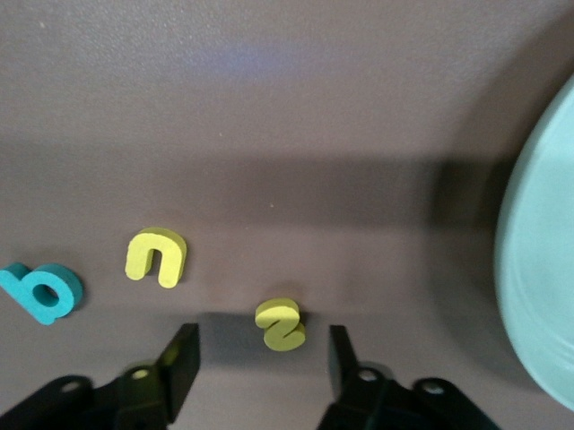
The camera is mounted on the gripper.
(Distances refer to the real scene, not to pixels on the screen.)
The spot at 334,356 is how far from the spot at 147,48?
5.4 in
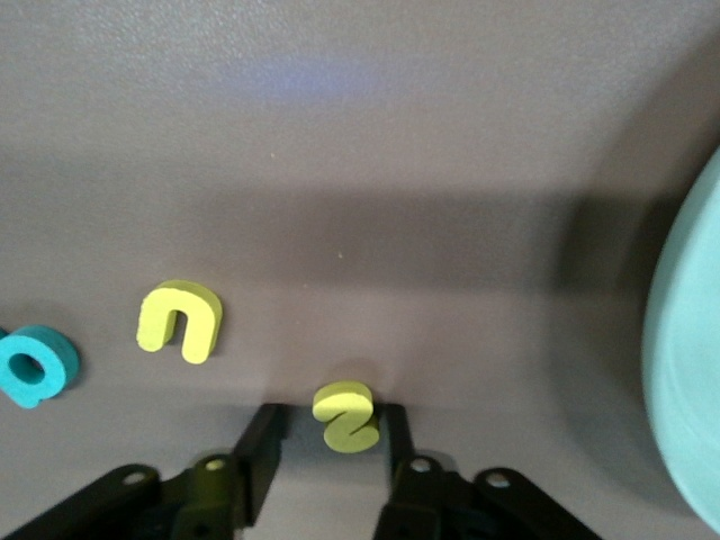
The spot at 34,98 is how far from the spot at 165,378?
3.7 in
